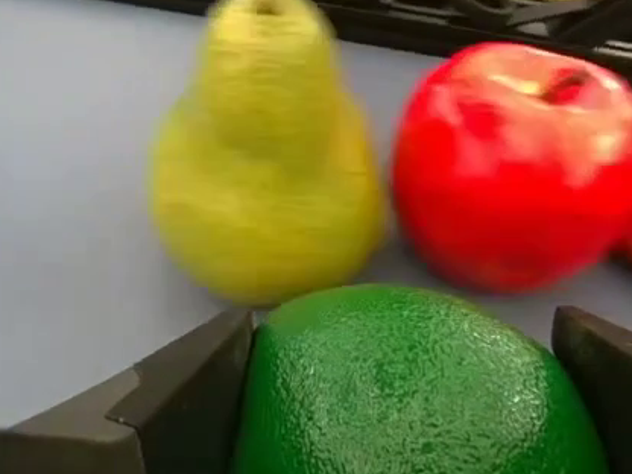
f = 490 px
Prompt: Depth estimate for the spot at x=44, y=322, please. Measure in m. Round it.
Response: Maybe 0.13 metres.

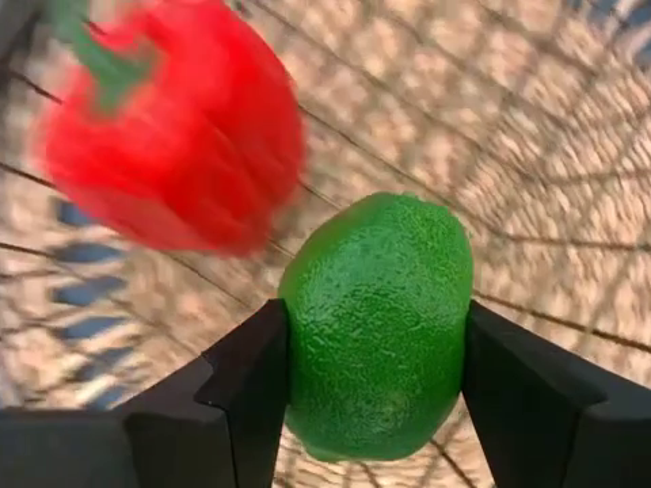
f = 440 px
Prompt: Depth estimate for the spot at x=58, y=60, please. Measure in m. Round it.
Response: Maybe 0.18 metres.

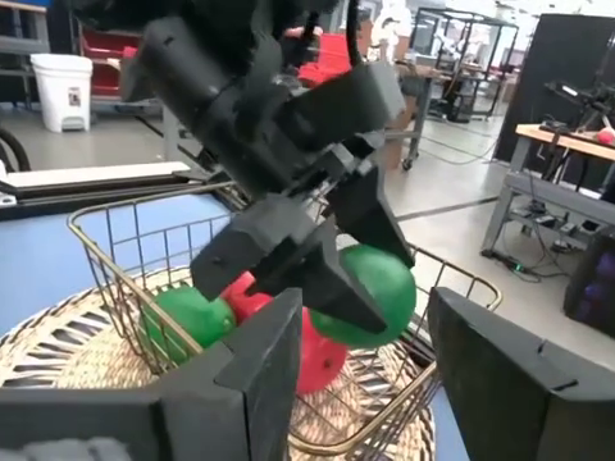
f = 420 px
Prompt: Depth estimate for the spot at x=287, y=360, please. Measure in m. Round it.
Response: Maybe 0.08 metres.

